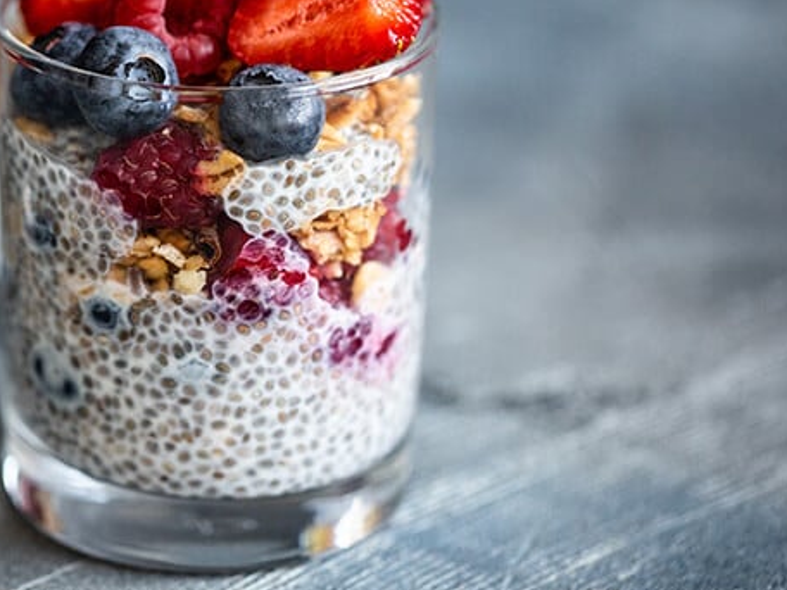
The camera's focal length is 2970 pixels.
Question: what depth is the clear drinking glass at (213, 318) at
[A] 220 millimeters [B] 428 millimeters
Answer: [B] 428 millimeters

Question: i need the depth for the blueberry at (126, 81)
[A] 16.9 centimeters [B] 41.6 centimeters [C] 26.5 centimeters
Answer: [B] 41.6 centimeters

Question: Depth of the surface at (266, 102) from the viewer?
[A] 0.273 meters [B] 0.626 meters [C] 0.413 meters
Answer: [C] 0.413 meters

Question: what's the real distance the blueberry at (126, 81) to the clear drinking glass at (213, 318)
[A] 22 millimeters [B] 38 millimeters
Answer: [B] 38 millimeters

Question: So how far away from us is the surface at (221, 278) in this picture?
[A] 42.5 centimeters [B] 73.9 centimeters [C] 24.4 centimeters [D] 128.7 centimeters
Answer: [A] 42.5 centimeters

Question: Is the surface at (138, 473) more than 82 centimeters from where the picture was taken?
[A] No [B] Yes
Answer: [A] No

